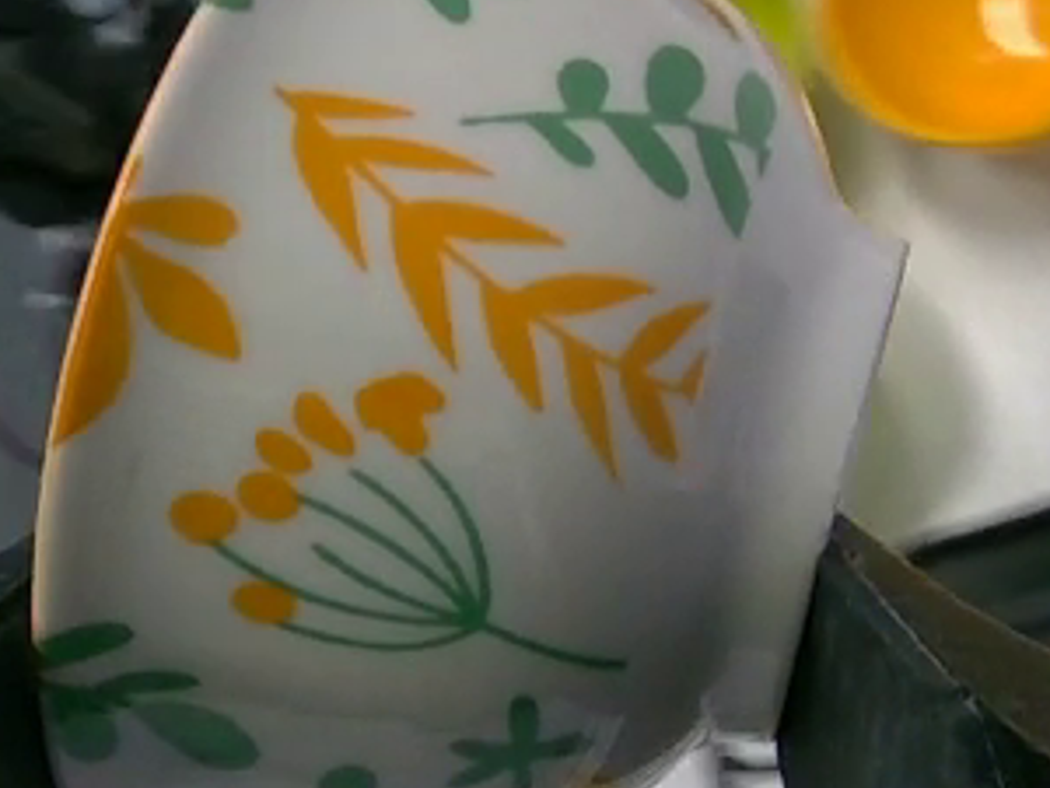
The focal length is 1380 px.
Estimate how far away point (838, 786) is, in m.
0.110
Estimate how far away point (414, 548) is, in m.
0.101
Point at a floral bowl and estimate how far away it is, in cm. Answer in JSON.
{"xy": [484, 313], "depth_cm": 10.1}
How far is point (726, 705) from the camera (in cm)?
12.1
